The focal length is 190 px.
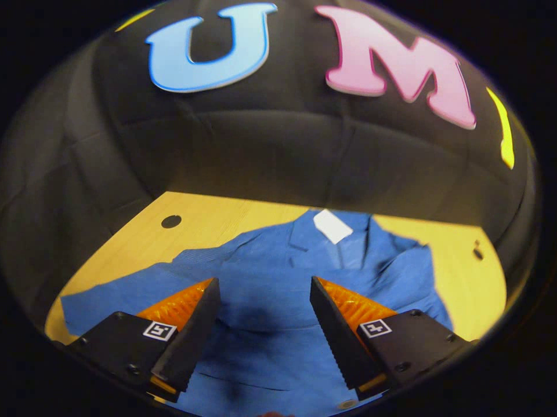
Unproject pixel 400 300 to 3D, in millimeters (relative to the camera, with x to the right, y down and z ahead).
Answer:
(200, 160, 211)

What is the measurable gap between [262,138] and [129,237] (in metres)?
0.408

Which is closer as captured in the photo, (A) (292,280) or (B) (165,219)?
(A) (292,280)

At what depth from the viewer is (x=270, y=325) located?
0.200 meters

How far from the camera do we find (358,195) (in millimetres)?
428

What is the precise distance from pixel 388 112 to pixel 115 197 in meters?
0.827

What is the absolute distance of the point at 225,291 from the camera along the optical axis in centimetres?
24.1

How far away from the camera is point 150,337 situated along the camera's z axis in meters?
0.048

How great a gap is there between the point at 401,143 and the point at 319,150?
0.189m

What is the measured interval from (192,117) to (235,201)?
0.272 m

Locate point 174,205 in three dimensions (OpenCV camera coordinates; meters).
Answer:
(-0.287, -0.010, 0.462)

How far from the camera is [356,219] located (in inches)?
15.97

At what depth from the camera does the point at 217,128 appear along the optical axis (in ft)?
1.178

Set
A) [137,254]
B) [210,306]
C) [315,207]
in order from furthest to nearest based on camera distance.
1. [315,207]
2. [137,254]
3. [210,306]

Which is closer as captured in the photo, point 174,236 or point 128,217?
point 174,236

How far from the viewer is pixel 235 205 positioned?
18.65 inches

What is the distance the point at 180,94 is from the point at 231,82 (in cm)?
12.7

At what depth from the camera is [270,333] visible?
0.190 meters

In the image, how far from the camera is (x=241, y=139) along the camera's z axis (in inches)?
14.83

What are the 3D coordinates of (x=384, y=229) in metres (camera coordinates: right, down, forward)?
(0.263, 0.055, 0.404)

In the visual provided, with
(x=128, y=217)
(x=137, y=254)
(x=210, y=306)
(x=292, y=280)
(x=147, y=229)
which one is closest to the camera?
(x=210, y=306)

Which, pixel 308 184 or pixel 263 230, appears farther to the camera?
pixel 308 184

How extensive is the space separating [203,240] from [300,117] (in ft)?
1.133
